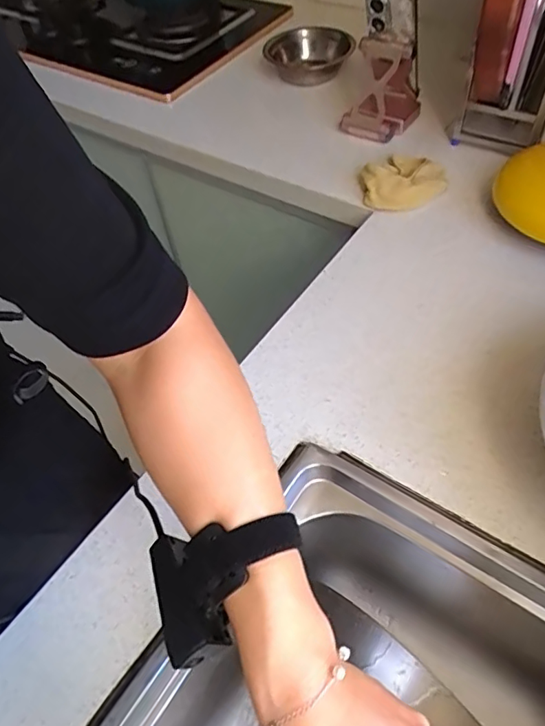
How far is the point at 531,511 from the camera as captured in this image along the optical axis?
48.1 centimetres

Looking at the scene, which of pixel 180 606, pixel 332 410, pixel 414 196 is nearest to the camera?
pixel 180 606

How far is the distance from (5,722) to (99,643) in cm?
8.4

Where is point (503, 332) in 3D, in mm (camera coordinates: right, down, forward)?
(264, -35, 601)

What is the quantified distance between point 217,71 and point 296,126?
0.841ft

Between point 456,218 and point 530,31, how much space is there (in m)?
0.25

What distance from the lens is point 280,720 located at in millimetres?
249

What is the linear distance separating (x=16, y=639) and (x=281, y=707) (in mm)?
304

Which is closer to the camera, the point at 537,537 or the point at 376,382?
the point at 537,537

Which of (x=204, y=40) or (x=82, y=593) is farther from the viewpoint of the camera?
(x=204, y=40)

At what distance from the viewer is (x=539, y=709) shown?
0.50 metres

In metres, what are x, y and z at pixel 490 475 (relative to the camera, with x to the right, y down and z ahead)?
(0.211, 0.109, 0.507)

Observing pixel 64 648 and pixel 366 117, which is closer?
pixel 64 648

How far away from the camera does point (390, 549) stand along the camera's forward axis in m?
0.52

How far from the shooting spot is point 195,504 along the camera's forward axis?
0.29 m

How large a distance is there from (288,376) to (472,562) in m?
0.26

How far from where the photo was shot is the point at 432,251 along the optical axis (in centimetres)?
70.9

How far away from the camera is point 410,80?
844mm

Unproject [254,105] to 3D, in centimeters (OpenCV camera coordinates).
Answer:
(-3.6, -50.2, 102.4)

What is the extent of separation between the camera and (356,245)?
727 mm

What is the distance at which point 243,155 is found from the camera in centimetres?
101.8

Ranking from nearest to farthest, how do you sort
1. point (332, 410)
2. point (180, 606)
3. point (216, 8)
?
point (180, 606) < point (332, 410) < point (216, 8)
